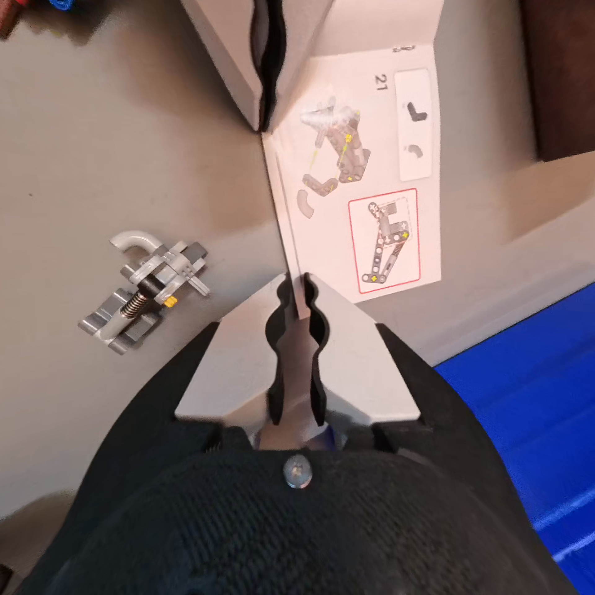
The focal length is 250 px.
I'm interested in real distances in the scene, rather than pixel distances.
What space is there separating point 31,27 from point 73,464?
0.231 m

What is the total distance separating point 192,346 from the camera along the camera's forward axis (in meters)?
0.084

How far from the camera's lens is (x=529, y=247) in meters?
0.185

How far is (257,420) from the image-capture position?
0.071 m

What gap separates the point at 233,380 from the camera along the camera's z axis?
72 mm

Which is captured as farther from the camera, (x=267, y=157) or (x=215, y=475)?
(x=267, y=157)

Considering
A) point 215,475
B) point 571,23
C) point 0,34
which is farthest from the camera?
point 571,23

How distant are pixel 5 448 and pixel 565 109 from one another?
0.382m

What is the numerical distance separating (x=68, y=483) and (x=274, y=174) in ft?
0.774

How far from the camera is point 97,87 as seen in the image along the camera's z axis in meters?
0.115

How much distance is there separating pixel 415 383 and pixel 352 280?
99 millimetres

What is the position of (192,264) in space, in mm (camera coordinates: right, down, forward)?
(-54, -17, 129)

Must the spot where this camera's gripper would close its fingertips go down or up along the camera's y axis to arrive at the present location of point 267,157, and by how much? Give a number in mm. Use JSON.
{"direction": "up", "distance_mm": 60}

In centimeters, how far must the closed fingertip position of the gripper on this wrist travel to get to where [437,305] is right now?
11.0

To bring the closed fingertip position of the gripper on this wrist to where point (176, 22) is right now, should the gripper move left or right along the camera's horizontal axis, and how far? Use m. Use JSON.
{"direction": "left", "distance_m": 0.055}

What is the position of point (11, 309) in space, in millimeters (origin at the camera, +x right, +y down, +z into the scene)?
(-151, 6, 132)

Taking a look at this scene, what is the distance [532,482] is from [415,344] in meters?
0.094

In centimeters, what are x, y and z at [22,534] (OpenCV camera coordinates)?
(-18.4, 15.8, 16.7)

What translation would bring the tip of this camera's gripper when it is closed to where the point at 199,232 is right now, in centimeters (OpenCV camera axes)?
(-5.5, -2.2, -1.3)

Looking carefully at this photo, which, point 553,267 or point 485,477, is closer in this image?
point 485,477

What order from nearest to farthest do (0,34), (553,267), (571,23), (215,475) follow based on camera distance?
1. (215,475)
2. (0,34)
3. (571,23)
4. (553,267)

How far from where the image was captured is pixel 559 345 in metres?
0.164

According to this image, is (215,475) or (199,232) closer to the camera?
(215,475)

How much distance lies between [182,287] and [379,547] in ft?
0.461

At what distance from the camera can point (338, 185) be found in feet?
0.470

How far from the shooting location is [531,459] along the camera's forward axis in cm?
11.5

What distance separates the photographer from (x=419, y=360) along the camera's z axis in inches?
3.12
